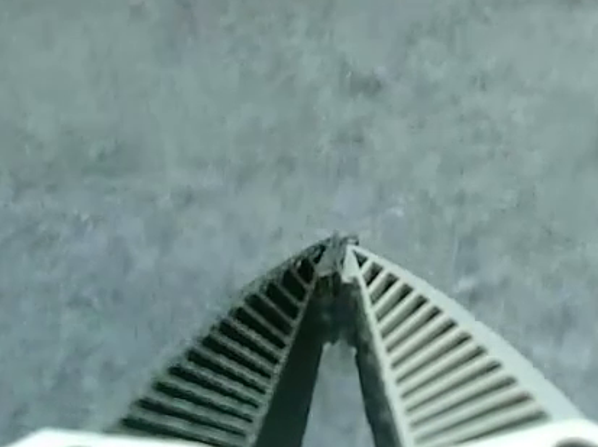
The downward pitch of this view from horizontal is 60 degrees.
